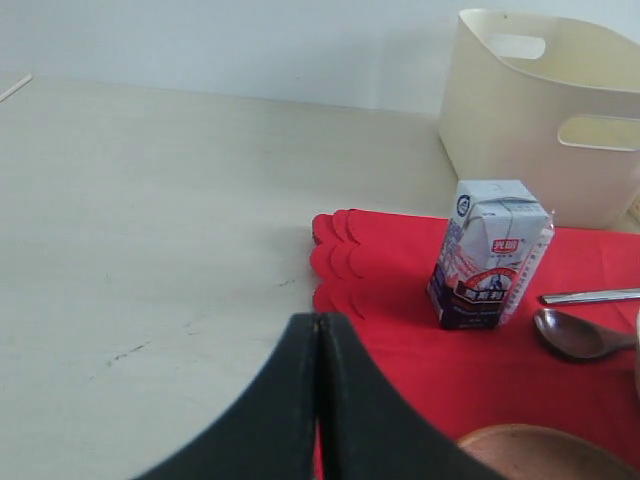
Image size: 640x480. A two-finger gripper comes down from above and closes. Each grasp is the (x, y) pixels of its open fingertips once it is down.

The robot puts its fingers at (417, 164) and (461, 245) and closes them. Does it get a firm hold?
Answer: No

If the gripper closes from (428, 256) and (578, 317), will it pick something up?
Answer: No

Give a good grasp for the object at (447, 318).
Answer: [[432, 203], [562, 259]]

